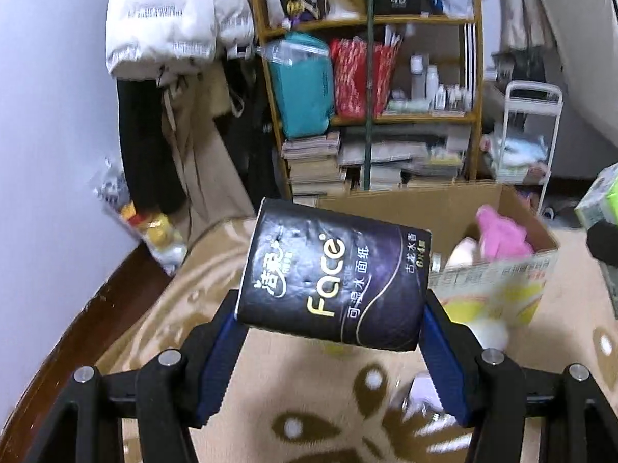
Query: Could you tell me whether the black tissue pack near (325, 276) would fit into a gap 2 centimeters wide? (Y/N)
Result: N
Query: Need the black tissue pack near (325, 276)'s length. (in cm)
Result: 6.1 centimeters
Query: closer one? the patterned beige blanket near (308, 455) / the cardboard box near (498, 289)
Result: The patterned beige blanket
